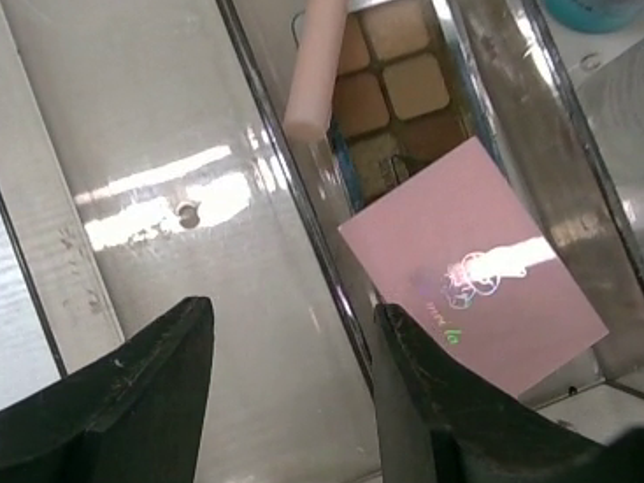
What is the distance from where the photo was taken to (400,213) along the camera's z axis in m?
0.209

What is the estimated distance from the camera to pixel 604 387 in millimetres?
241

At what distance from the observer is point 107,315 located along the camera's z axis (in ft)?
0.796

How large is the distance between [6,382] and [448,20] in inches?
7.83

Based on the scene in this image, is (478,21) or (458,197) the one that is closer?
(458,197)

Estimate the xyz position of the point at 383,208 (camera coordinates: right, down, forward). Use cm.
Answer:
(1.9, -1.0, 21.0)

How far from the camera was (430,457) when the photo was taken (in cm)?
7.3

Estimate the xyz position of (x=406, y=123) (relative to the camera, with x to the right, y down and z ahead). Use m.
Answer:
(0.028, -0.039, 0.228)

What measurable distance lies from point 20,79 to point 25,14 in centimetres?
2.4

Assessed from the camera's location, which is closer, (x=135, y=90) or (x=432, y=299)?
(x=432, y=299)

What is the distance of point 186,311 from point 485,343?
0.105m

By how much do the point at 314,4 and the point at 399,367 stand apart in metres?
0.142

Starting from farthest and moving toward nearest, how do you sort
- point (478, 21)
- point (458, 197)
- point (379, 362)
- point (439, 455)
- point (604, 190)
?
point (478, 21)
point (458, 197)
point (604, 190)
point (379, 362)
point (439, 455)

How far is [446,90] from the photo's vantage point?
0.228 metres

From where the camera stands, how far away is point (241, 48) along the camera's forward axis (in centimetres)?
18.8

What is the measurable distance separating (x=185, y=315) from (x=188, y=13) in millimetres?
154

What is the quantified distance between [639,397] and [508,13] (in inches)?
4.98

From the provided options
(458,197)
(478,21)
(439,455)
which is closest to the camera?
(439,455)

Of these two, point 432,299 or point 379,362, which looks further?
point 432,299

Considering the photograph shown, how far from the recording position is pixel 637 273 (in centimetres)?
18.7

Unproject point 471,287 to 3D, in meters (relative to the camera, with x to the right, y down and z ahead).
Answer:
(0.045, 0.014, 0.207)

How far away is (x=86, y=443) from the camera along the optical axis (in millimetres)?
74

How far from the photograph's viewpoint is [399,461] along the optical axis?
10.0cm
